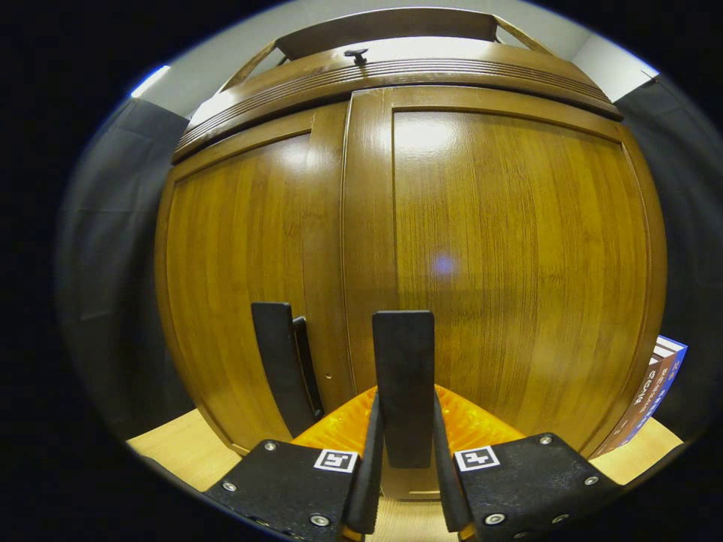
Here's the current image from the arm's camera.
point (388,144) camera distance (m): 0.160
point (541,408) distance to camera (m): 0.136
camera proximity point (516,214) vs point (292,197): point (516,214)
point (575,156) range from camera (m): 0.119
